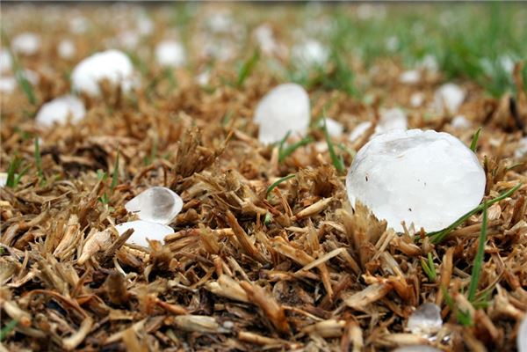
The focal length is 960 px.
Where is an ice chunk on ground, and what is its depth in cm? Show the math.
Pixel: (416, 179)
Opposite edges: (348, 173), (485, 182)
Size in the image = sqrt((485 - 348)^2 + (182 - 173)^2) = 137 px
Actual size ≈ 4.0 cm
Distance from the camera = focal length * actual size / size in the image = 960 * 4.0 / 137 = 28.0 cm
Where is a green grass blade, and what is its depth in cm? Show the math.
Pixel: (478, 259)
Opposite edges: (471, 301), (486, 203)
Size in the image = sqrt((486 - 471)^2 + (301 - 203)^2) = 99 px
Actual size ≈ 2.7 cm
Distance from the camera = focal length * actual size / size in the image = 960 * 2.7 / 99 = 26.2 cm
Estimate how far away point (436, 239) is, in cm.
28.5
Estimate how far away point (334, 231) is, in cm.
29.8
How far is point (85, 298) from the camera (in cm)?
27.4
